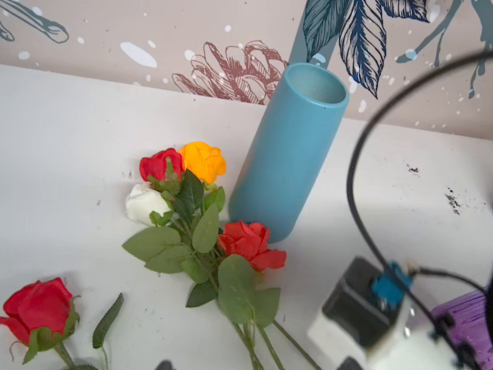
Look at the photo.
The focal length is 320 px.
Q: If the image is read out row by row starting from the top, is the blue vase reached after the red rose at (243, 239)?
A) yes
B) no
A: B
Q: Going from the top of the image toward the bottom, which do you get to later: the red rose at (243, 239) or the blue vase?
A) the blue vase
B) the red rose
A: B
